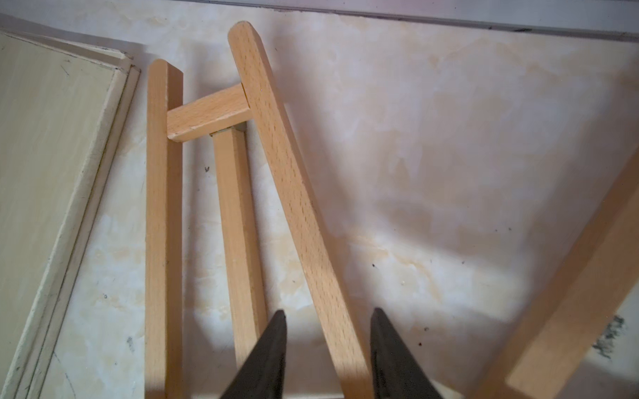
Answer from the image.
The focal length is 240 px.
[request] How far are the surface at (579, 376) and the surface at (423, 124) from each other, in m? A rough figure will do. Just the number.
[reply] 0.15
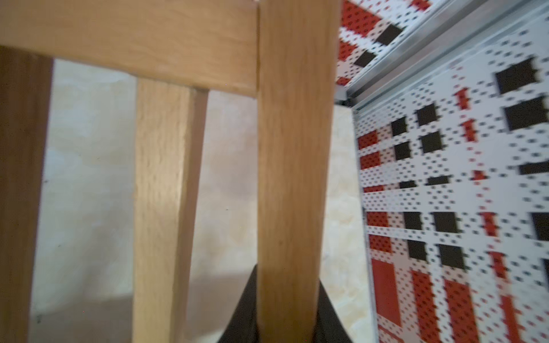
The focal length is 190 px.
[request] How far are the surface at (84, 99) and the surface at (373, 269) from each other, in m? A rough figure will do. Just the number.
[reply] 0.37
